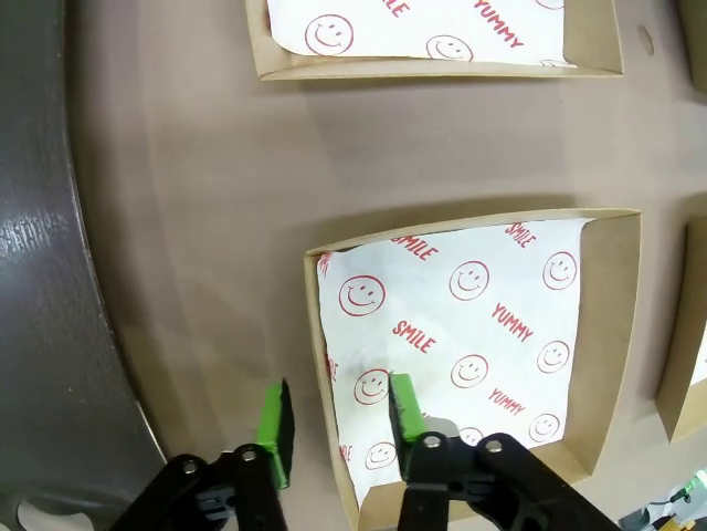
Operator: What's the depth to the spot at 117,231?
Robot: 14.8 centimetres.
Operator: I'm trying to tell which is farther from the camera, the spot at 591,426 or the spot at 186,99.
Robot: The spot at 591,426.
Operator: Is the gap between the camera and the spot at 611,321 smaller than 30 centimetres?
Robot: Yes.
